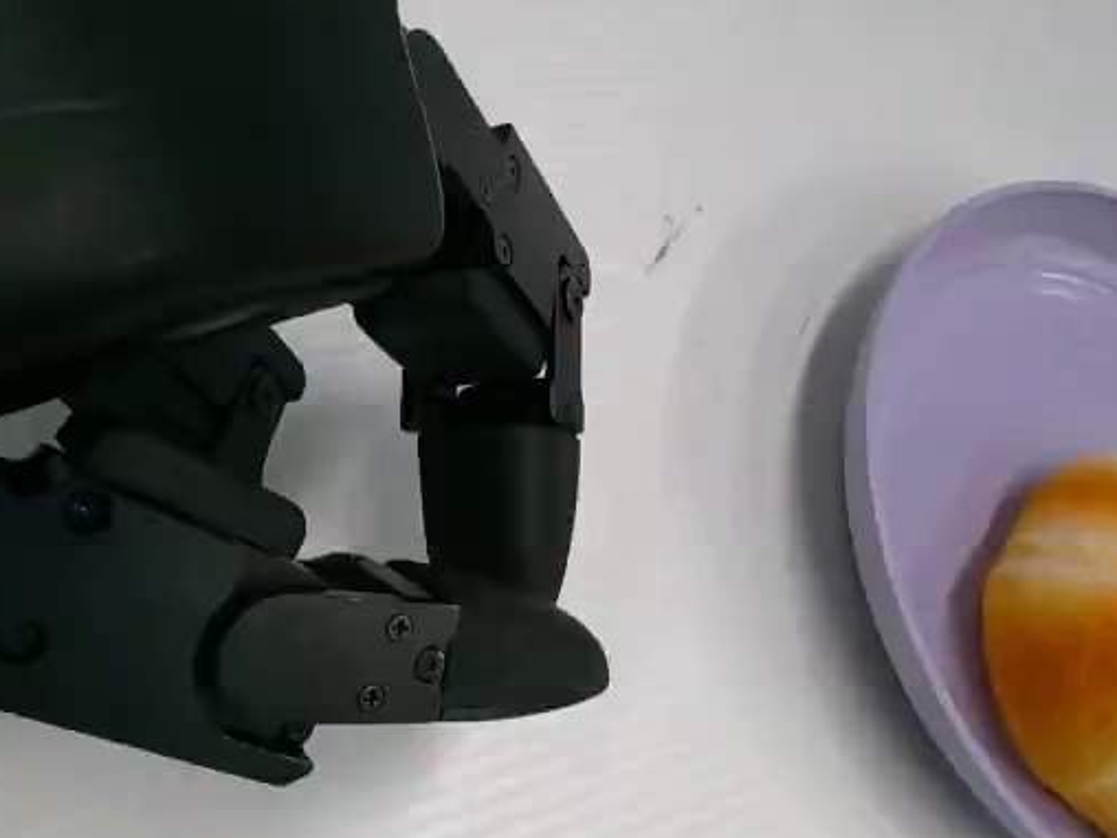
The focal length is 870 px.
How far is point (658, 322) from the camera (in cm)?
21.4
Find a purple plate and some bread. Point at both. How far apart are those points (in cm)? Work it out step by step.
Purple plate: at (1003, 366), depth ≈ 23.6 cm
Bread: at (1067, 583), depth ≈ 19.4 cm
Gap across the image ≈ 5.6 cm
Depth gap = 23.6 − 19.4 = 4.2 cm
Distance = √(gap across the image² + depth gap²) = √(5.6² + 4.2²) = 7.0 cm
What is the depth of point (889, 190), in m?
0.248
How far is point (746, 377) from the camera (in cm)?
21.7
